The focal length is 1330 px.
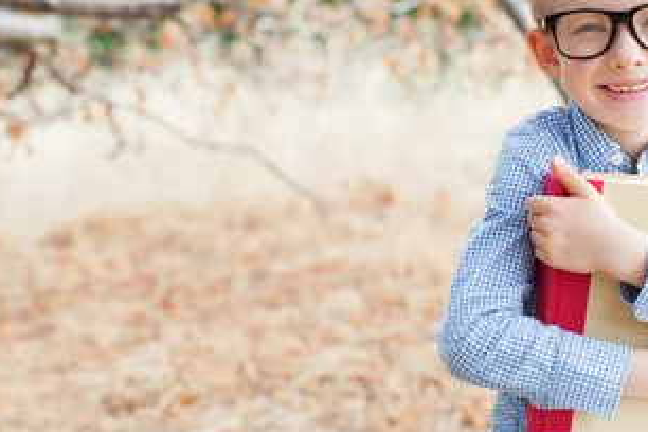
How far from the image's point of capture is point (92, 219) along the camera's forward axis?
8.67 meters

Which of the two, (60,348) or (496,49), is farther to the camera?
(496,49)

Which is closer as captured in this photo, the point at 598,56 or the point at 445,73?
the point at 598,56

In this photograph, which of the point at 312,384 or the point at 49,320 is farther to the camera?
the point at 49,320

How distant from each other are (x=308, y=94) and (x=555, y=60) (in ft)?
26.7

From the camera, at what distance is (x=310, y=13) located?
815 centimetres

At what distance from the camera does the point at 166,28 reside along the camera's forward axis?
7.49m

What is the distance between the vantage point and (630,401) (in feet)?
6.09

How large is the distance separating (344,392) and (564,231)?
12.3 feet

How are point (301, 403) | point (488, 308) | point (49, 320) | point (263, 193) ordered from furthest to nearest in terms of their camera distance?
point (263, 193) > point (49, 320) > point (301, 403) > point (488, 308)

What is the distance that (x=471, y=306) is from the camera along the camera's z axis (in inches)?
73.7

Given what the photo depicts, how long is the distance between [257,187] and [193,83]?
170 centimetres

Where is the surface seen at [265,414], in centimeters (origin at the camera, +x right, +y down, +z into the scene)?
(-23, 79, 529)

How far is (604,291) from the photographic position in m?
1.87

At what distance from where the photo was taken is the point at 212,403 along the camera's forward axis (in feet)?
17.9

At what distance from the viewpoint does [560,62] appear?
196cm

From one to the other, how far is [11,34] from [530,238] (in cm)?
418

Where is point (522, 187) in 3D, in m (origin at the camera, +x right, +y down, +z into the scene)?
(0.29, -0.04, 1.94)

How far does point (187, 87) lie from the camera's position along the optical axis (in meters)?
10.3

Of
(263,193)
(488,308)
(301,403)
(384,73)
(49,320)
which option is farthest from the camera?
(384,73)

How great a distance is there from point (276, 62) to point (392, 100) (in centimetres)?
101

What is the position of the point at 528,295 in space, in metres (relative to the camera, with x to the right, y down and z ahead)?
(0.30, 0.12, 1.95)

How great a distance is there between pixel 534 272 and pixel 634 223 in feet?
0.59
